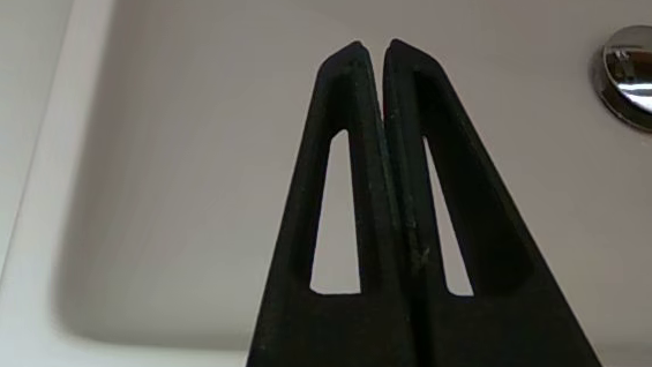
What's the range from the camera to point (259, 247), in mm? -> 330 mm
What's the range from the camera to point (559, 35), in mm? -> 457 mm
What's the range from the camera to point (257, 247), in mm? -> 330 mm
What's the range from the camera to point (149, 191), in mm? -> 310 mm
